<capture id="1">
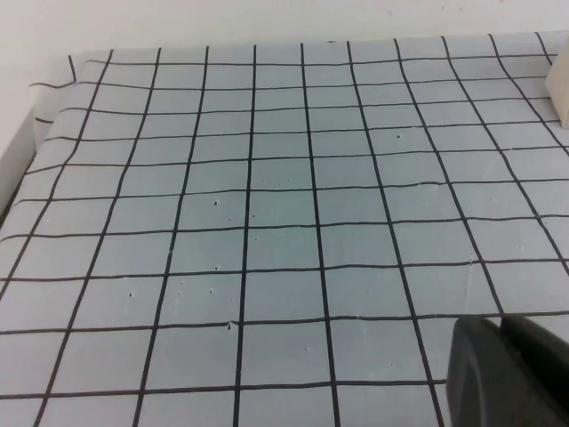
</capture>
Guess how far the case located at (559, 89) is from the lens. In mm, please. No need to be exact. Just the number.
442
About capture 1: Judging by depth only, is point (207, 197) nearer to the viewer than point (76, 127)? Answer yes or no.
yes
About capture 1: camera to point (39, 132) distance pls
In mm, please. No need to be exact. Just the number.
490
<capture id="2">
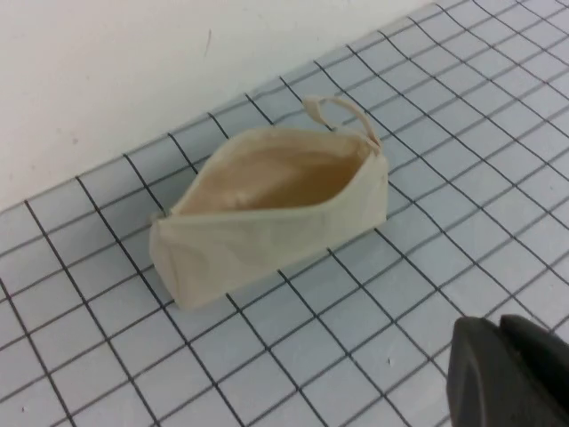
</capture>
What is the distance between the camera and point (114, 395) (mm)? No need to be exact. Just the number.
404
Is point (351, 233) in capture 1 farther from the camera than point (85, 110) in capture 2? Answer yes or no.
no
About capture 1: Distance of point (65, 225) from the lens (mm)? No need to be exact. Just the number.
375
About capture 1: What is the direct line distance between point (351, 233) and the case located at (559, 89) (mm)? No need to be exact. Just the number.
230
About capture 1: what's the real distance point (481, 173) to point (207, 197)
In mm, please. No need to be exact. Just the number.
204
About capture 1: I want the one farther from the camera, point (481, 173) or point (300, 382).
point (481, 173)
